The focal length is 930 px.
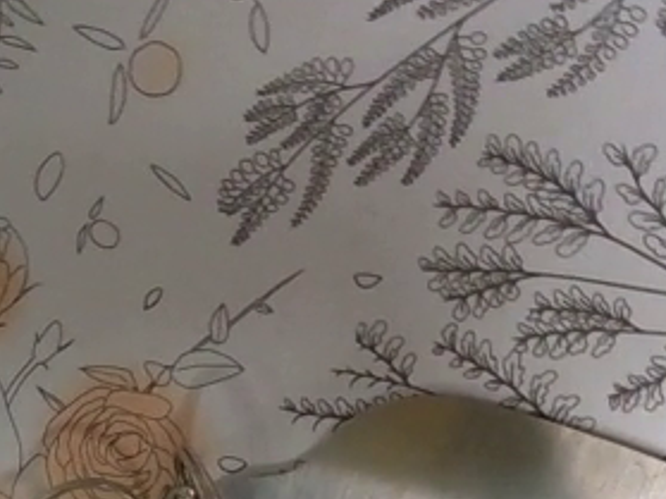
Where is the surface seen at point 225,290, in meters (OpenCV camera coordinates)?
(-0.017, 0.007, 0.152)

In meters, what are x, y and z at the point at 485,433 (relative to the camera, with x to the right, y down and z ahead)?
(0.023, 0.028, 0.142)

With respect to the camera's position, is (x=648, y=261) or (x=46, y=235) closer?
(x=648, y=261)

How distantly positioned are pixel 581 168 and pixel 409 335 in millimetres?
37

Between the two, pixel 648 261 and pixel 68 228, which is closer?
pixel 648 261

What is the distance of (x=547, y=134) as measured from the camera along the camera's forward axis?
0.139 meters

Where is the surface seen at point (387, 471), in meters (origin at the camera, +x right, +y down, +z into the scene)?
(0.009, 0.035, 0.146)

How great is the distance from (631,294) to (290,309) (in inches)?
2.07

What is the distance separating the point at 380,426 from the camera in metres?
0.146

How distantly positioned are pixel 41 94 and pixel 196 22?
0.098 feet

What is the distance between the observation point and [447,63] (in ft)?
0.465

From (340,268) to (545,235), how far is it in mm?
32

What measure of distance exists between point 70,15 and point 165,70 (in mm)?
20

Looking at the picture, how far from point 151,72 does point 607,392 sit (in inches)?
3.47

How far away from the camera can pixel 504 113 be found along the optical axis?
0.140m

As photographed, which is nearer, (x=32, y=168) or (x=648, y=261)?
(x=648, y=261)

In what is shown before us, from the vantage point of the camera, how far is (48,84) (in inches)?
6.20

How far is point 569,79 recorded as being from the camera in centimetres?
13.8

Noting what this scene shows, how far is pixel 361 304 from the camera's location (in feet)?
0.480

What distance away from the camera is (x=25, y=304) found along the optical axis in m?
0.160

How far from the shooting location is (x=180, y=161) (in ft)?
0.500
